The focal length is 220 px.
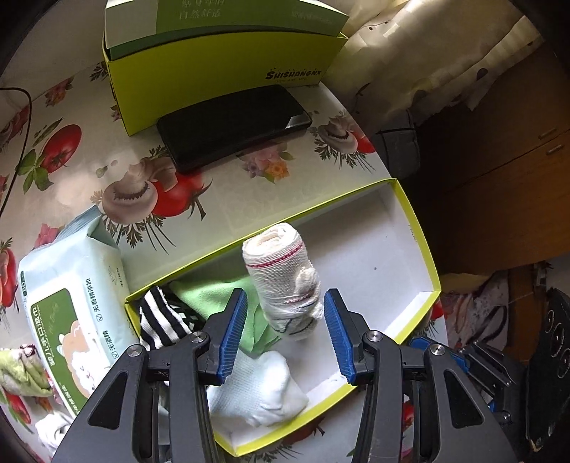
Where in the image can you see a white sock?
[264, 385]

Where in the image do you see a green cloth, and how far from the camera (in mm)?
[207, 292], 144 mm

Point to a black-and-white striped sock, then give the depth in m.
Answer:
[160,321], 0.101 m

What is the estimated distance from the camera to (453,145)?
22.60 inches

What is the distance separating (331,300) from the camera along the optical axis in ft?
0.36

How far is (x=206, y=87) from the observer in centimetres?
17.6

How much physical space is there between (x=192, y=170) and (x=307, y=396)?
23.5 cm

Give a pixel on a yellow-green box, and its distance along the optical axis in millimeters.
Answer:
[221,71], 165 millimeters

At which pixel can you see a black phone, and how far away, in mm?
(232, 125), 198 mm

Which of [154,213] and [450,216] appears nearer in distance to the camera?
[154,213]

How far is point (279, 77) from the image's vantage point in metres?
0.22

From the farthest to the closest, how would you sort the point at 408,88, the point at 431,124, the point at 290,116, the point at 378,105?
the point at 431,124
the point at 378,105
the point at 408,88
the point at 290,116

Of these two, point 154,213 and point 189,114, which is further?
point 189,114

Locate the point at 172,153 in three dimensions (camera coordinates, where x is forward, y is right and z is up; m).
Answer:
(0.171, -0.102, 0.078)

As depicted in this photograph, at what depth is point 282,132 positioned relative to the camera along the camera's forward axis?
21.9 cm

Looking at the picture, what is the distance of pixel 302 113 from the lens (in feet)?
0.76

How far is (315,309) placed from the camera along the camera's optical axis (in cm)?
13.8

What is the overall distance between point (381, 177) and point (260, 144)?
0.16 metres

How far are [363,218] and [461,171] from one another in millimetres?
733

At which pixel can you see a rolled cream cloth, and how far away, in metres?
(281,278), 0.128 metres

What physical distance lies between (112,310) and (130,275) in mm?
59

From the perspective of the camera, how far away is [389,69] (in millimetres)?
242

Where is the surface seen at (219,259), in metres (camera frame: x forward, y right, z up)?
(0.153, -0.046, -0.014)
